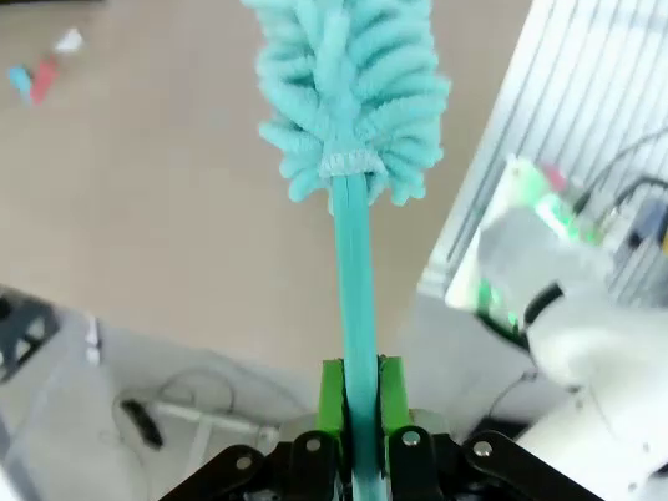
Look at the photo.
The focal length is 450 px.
Input: Tell me the distance between the duster handle at (x=352, y=262) and the spot at (x=575, y=347). Answer in a sentence.
Output: The distance separating the duster handle at (x=352, y=262) and the spot at (x=575, y=347) is roughly 37.0 cm.
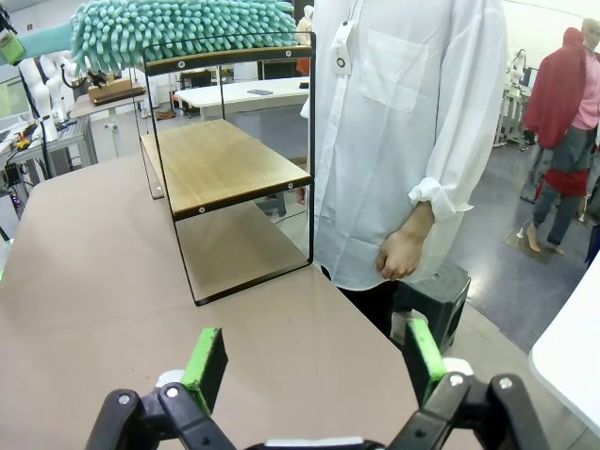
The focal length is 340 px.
Input: Tell me the distance between the white coat at (x=405, y=122) and the spot at (x=442, y=72). Answer in a sentence.
Output: The distance separating the white coat at (x=405, y=122) and the spot at (x=442, y=72) is roughly 10.8 cm.
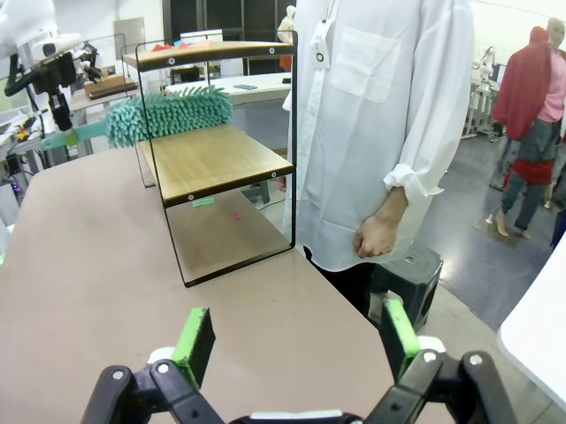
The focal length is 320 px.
Input: Tell me the distance between the person at (x=389, y=114) and the spot at (x=530, y=64). Answer in a sentence.
Output: The distance separating the person at (x=389, y=114) and the spot at (x=530, y=64) is roughly 166.8 cm.
